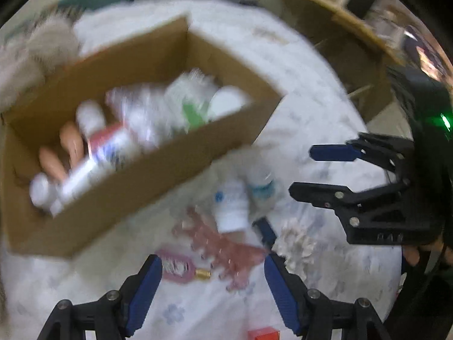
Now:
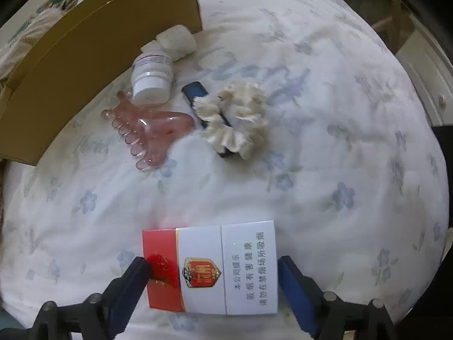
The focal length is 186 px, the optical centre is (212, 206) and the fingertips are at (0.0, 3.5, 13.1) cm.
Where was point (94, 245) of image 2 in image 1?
out of view
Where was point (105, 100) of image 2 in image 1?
[170, 209]
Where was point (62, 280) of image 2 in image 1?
out of view
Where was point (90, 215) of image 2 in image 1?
[179, 326]
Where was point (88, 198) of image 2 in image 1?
[173, 311]
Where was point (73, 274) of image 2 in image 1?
out of view
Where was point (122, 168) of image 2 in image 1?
[209, 288]
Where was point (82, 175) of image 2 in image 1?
[163, 290]
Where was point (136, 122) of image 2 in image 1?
[221, 251]
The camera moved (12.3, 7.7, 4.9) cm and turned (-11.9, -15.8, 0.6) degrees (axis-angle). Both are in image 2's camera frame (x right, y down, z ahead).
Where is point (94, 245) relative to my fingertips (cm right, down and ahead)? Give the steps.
Same point in image 1: out of view, so can't triangulate
Depth: about 13.6 cm
Right of the camera: about -10.3 cm
Down from the camera: about 3.4 cm
From the fingertips = (right, down, depth) - fingertips = (-10.3, 3.4, 13.6) - (0.0, 3.5, 13.1) = (-10.3, -0.1, 0.5) cm
Would the fingertips close on that exact spot? no
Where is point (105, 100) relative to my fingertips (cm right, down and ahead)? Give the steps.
Same point in image 1: (170, 209)
Lens distortion: too large to triangulate
Depth: about 15.1 cm
Right of the camera: about -11.5 cm
Down from the camera: about -11.3 cm
From the fingertips = (right, down, depth) - fingertips = (-11.5, -11.3, 15.1) - (0.0, 3.5, 13.1) = (-11.5, -14.8, 2.0) cm
Would the fingertips close on that exact spot? no
